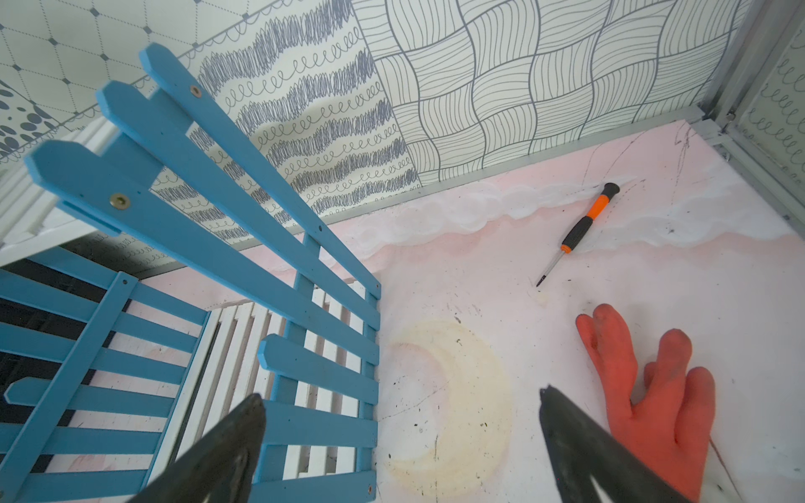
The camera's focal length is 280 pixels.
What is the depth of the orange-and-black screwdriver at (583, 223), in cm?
31.3
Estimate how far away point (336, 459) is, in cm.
27.8
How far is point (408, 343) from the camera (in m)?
0.33
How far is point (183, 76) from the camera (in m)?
0.16
